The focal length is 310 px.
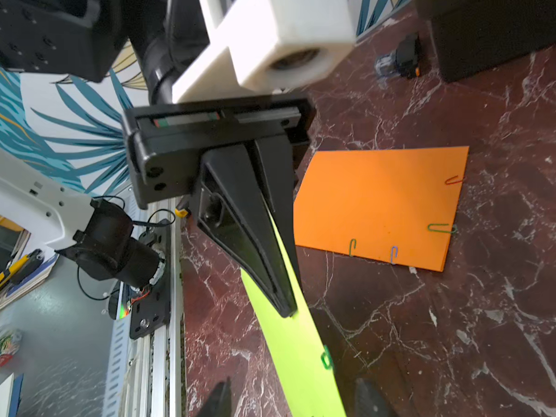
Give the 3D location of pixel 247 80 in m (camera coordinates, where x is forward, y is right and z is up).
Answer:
(0.102, -0.010, 0.038)

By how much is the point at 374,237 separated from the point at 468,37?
9.73 inches

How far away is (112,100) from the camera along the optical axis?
648 millimetres

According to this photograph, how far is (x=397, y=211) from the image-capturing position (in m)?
0.36

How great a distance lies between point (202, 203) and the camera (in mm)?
171

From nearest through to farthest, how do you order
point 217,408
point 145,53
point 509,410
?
1. point 217,408
2. point 145,53
3. point 509,410

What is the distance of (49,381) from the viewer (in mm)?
524

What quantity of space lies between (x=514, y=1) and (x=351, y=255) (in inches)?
12.13

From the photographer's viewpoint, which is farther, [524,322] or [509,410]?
[524,322]

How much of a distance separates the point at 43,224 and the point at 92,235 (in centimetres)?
5.2

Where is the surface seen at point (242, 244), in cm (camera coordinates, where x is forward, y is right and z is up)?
(17.5, -2.0, -1.9)

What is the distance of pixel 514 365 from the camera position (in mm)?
235

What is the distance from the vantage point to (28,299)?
2.344ft

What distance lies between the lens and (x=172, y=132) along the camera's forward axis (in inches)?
5.60

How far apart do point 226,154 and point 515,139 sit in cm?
34.1

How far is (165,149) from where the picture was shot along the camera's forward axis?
0.449 ft

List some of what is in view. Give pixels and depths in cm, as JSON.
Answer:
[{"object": "orange sheet", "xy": [379, 205], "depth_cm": 37.4}, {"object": "green paperclip", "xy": [327, 358], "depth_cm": 13.5}]

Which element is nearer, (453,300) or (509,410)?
(509,410)
